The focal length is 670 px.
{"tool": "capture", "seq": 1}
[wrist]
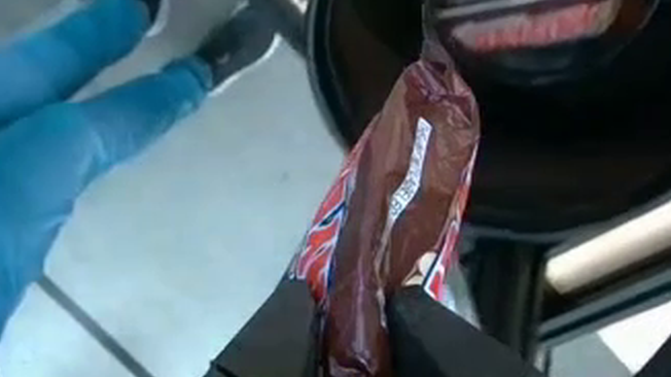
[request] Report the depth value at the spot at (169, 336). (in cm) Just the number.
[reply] 201.5
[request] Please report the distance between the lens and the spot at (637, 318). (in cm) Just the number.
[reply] 39.4
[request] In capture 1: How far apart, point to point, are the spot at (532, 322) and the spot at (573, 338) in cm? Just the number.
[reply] 9.2
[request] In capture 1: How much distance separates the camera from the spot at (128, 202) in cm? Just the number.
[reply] 176.3
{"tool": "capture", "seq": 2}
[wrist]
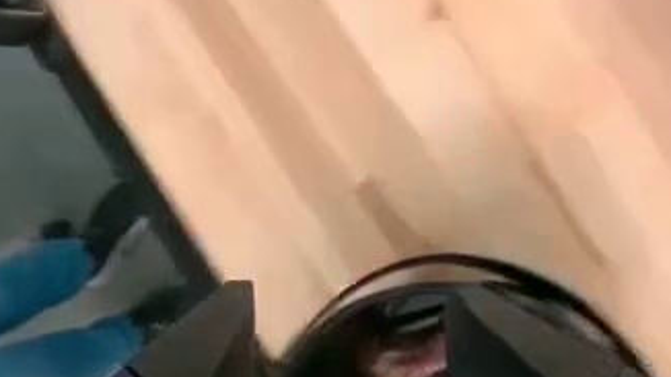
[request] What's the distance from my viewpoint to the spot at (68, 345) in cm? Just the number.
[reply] 113.5
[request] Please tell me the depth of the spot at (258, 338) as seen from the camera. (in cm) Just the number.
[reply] 38.7
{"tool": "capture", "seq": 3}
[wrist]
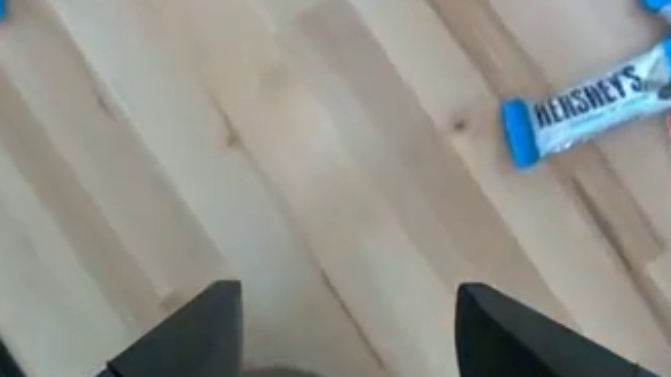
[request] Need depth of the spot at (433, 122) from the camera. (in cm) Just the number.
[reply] 35.0
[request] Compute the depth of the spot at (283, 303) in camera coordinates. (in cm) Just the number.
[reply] 36.3
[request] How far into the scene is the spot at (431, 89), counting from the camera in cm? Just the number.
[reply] 34.9
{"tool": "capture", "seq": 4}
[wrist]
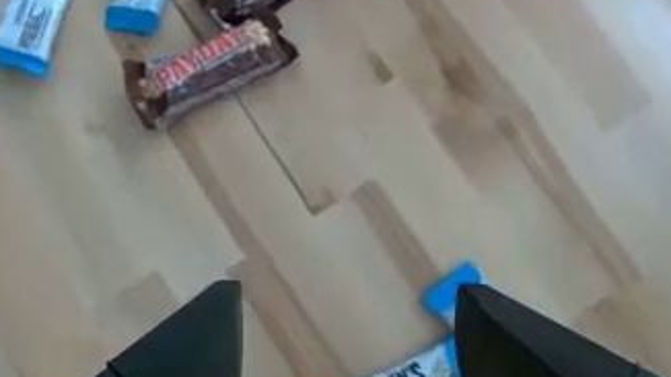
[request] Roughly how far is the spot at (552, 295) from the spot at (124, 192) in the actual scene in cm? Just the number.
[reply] 24.8
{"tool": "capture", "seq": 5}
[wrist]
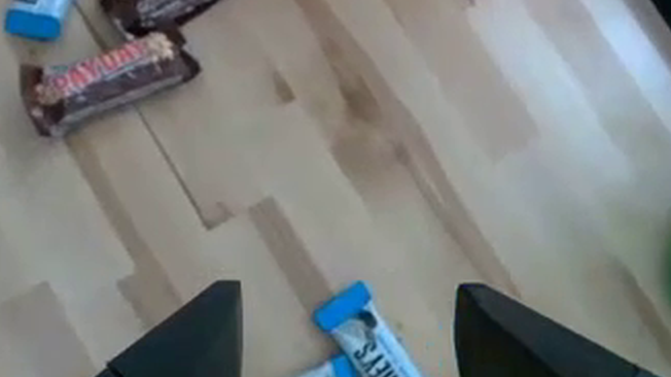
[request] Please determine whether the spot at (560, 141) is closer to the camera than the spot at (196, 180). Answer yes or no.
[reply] no
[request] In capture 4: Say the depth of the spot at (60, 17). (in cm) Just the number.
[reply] 37.7
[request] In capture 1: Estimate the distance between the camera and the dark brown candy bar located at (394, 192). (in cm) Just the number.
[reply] 11.0
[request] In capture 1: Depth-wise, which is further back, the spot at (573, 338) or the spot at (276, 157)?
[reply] spot at (276, 157)
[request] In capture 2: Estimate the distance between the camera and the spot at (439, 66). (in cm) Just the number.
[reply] 33.9
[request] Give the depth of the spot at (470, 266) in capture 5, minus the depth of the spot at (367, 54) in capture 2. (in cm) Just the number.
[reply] 6.1
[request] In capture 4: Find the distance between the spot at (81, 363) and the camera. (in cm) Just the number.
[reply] 34.4
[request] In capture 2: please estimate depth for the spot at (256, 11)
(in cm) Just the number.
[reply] 36.2
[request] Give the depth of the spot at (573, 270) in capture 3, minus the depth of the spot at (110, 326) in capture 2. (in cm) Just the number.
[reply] -94.3
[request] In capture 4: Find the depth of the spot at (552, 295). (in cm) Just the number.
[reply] 38.6
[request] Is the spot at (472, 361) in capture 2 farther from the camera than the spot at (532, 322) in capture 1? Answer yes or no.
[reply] no
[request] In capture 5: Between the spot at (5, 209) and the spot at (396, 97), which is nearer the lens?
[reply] spot at (5, 209)
